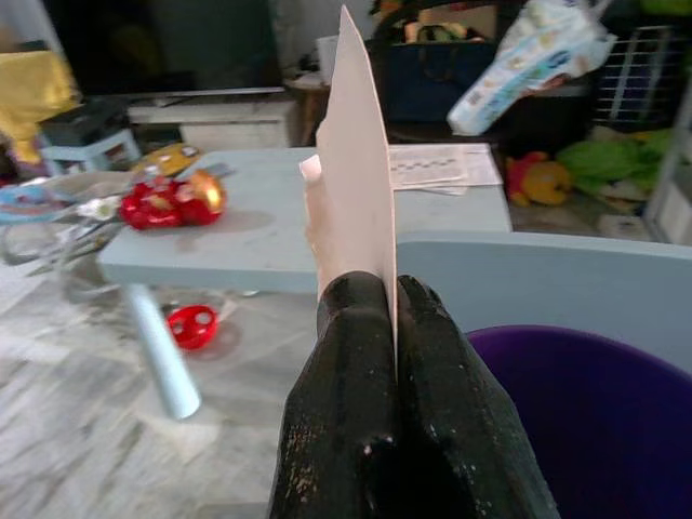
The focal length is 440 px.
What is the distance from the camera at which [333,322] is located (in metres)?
0.074

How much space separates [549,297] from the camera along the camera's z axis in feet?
1.344

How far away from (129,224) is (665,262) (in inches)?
32.34

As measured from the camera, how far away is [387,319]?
0.249 ft

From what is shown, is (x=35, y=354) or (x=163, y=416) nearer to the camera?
(x=163, y=416)

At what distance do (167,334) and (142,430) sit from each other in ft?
0.898

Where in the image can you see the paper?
(355, 196)

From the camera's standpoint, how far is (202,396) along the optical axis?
1.066 m

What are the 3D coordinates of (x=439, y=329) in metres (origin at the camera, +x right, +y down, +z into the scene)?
(0.015, 0.011, 0.071)

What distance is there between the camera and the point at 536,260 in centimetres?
39.8

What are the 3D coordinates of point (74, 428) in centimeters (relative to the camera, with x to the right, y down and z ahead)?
(-63.9, 39.5, 101.6)

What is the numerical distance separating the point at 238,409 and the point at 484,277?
80.1 cm

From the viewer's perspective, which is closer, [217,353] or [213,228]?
[213,228]

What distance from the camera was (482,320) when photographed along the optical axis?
44.1cm

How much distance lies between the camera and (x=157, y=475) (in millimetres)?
918

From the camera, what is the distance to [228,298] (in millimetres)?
1354

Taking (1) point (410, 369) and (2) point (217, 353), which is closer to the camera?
(1) point (410, 369)

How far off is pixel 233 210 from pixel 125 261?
21.5cm
